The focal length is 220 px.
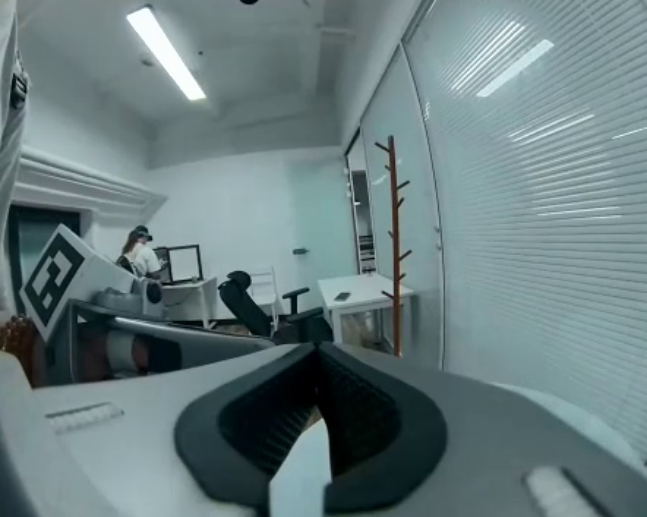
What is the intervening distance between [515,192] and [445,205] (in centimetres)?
42.2

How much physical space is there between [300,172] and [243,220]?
108.8 cm

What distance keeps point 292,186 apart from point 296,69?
5.479 feet

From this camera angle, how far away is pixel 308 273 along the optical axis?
3182 mm

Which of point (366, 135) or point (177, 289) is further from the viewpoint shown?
point (177, 289)

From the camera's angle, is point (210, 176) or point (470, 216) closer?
point (470, 216)

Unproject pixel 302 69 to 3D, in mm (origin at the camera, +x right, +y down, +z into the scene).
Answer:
(-272, -2418, 2261)

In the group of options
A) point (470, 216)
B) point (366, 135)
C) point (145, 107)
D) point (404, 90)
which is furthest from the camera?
point (145, 107)

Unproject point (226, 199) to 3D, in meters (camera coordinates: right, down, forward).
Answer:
(-1.434, -0.846, 3.016)

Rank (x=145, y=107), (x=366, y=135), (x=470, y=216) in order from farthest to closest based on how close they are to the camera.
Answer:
1. (x=145, y=107)
2. (x=366, y=135)
3. (x=470, y=216)

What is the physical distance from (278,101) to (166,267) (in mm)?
2913

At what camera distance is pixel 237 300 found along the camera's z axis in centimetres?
150.3

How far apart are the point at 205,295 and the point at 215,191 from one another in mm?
1565

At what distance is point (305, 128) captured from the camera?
297.5cm

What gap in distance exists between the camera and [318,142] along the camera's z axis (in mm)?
3008

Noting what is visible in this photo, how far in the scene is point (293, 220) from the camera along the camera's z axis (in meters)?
3.09

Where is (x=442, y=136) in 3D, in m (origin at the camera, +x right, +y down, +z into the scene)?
(0.603, -0.599, 0.933)

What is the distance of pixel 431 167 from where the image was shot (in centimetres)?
108.0

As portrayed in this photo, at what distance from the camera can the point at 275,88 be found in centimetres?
274.3

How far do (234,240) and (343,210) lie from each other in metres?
1.64

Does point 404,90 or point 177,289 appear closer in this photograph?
point 404,90

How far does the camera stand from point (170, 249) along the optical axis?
2527 mm

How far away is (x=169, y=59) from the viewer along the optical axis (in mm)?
1199
